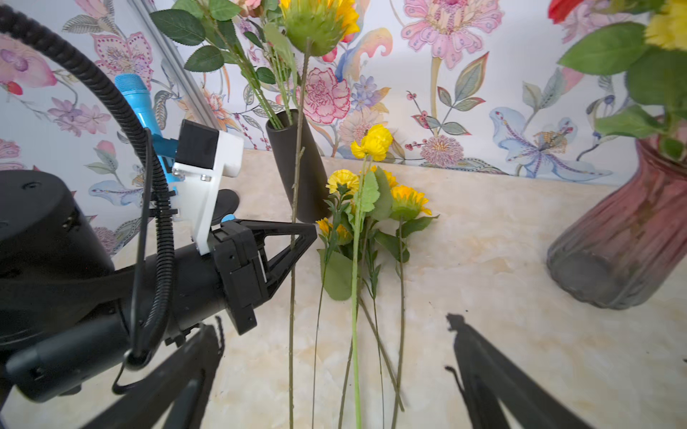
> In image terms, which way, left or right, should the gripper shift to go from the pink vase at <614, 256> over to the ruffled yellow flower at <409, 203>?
left
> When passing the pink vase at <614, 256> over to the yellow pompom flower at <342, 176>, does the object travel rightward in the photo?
no
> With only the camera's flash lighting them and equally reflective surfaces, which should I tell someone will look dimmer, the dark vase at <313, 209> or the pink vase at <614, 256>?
the dark vase
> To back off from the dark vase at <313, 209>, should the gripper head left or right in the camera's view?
right
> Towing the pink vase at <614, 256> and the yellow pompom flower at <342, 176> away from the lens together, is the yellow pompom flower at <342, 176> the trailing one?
no
